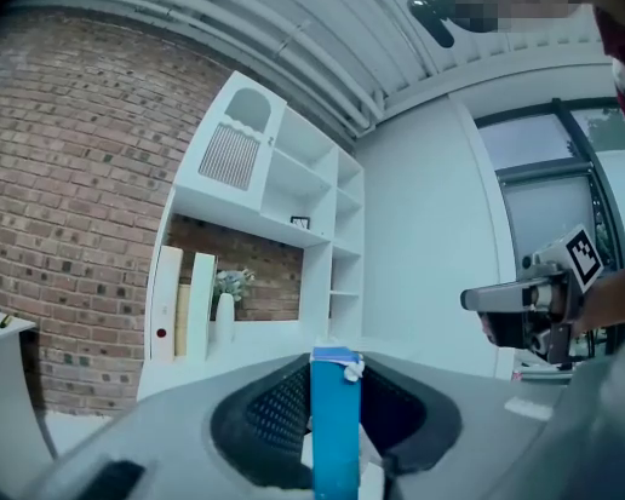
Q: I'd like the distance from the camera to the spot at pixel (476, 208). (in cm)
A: 88.5 centimeters
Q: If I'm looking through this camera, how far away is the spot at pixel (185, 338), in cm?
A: 47.2 centimeters
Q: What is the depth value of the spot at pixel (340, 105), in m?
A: 1.315 meters
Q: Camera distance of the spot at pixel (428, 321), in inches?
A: 37.7 inches
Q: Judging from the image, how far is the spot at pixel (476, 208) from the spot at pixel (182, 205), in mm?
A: 1515 millimeters
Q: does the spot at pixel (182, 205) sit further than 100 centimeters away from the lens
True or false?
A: False
